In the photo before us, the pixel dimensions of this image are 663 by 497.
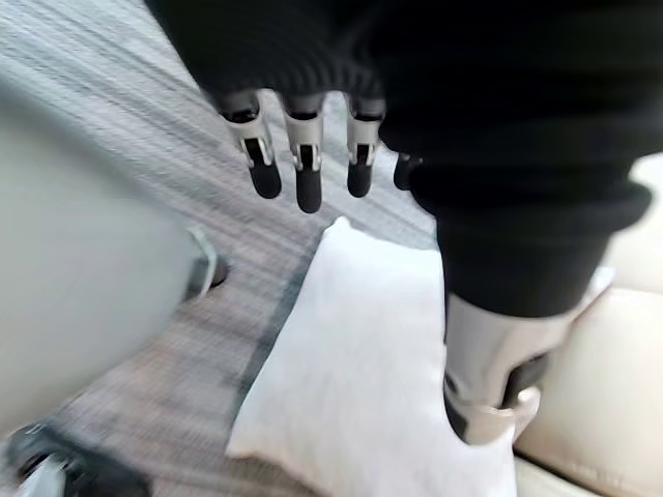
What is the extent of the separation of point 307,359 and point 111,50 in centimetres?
53.8

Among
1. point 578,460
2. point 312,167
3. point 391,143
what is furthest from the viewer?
point 578,460

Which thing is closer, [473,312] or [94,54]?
[473,312]

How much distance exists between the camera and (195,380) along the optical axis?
46.2 cm

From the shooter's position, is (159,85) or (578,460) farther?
(159,85)

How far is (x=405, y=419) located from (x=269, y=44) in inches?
13.44

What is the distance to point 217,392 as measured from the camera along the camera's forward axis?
1.551 ft

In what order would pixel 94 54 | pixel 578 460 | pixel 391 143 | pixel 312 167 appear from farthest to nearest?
pixel 94 54 > pixel 578 460 > pixel 312 167 > pixel 391 143

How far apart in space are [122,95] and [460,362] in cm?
59.0

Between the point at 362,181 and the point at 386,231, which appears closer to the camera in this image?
the point at 362,181

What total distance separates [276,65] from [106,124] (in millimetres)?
525

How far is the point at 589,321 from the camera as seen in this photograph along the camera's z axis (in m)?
0.352

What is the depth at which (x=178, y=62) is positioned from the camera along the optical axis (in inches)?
19.84

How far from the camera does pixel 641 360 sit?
316 millimetres

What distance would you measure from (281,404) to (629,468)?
0.365m

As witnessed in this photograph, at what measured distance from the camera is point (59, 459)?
0.383 meters

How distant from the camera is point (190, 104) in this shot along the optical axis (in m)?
0.503

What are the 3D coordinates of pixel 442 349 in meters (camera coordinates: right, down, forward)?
(0.110, 0.100, 0.339)

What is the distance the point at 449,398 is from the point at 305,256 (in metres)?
0.483

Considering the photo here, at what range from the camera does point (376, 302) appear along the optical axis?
15.61 inches

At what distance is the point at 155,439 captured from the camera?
1.432 feet

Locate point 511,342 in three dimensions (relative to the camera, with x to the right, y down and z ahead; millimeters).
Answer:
(34, 17, 62)

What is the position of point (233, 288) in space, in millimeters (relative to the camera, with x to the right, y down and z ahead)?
(-171, 50, 497)
